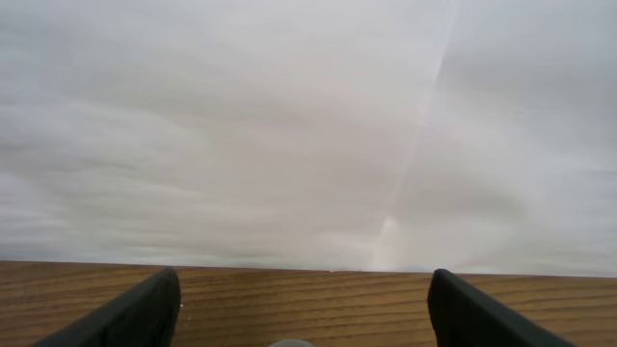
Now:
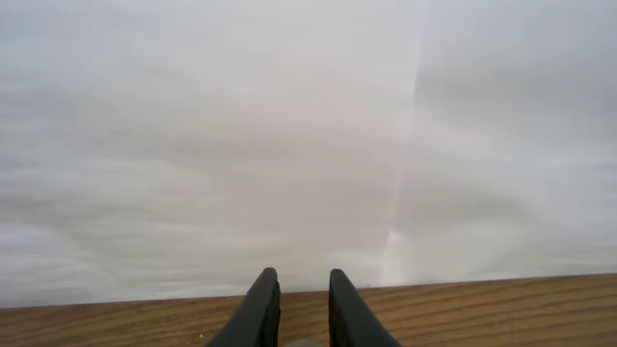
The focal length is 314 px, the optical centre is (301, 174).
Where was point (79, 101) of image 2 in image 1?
[66, 34]
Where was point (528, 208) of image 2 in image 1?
[524, 207]
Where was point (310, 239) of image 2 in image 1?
[305, 216]
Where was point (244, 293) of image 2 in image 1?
[228, 265]
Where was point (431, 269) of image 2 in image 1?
[420, 258]
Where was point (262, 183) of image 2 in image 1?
[262, 152]
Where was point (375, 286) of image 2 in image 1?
[365, 271]
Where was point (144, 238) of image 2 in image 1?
[126, 198]
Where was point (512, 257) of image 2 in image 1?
[499, 254]
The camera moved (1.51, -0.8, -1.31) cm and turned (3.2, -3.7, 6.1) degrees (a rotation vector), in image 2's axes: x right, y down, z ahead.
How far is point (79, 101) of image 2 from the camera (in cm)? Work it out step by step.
Same point in image 1: (66, 34)
Lens distortion: small
Without the rotation = (66, 34) rotated by (-3.2, 3.7, -6.1) degrees = (89, 83)
Shift in y = 83 − 101 = -18 px
Pixels from centre = 83 − 174 = -91 px
Depth = (focal length × move down − pixels from centre × move ahead) ÷ shift = (314 × (-0.8) − (-91) × (-1.31)) ÷ (-18) = (-251.2 − 119.21) ÷ (-18) = -370.41 ÷ (-18) = 20.6 cm
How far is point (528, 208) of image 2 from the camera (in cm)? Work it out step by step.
Same point in image 1: (524, 207)
Lens distortion: small
Without the rotation = (524, 207) rotated by (-3.2, 3.7, -6.1) degrees = (561, 201)
Shift in x = 561 − 528 = 33 px
Pixels from centre = 561 − 301 = 260 px
Depth = (focal length × move right − pixels from centre × move ahead) ÷ shift = (314 × 1.51 − 260 × (-1.31)) ÷ 33 = (474.14 − (-340.6)) ÷ 33 = 814.74 ÷ 33 = 24.7 cm
